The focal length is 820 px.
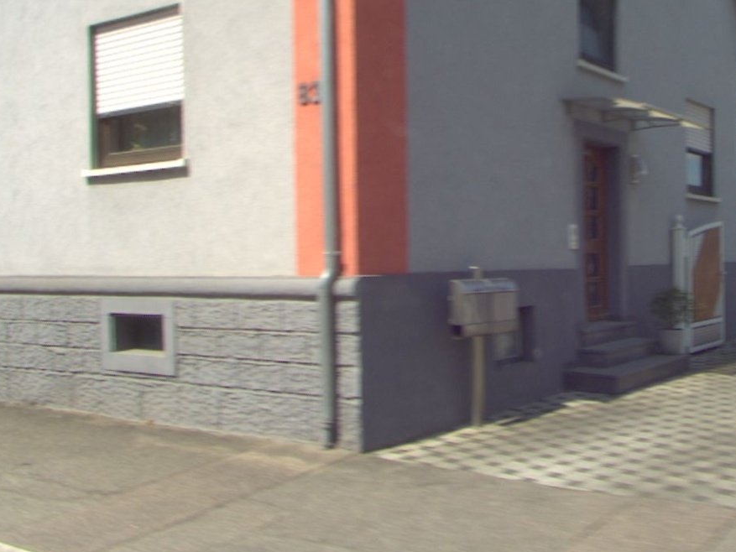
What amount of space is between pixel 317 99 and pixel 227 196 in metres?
1.25

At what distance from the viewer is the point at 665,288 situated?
1022 centimetres

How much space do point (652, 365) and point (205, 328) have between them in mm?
4719

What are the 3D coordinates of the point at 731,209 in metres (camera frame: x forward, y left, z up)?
(12.33, -5.71, 1.01)

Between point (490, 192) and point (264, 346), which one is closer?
point (264, 346)

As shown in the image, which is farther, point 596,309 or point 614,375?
point 596,309

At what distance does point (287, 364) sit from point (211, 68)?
8.08 feet

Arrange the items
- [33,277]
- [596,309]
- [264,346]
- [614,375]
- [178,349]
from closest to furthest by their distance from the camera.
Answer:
[264,346] → [178,349] → [614,375] → [33,277] → [596,309]

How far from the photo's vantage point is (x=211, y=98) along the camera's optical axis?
7.07 m

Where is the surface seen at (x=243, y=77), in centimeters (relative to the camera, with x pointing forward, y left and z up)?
(682, 98, 154)

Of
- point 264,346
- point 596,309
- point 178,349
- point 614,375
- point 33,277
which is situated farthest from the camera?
point 596,309

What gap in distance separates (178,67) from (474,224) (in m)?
2.87

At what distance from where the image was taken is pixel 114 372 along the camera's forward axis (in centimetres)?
792

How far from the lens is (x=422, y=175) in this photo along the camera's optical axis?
6693 mm

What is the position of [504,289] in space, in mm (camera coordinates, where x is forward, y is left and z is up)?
(6967, -1178, -113)

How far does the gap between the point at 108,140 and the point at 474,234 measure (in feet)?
11.7

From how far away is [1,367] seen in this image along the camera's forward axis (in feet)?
29.7

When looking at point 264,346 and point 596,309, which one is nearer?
point 264,346

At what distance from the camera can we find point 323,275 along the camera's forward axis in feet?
20.7

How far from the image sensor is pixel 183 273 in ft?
24.1

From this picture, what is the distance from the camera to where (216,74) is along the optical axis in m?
7.02

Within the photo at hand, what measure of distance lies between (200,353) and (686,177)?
23.4 ft

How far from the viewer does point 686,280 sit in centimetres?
1062
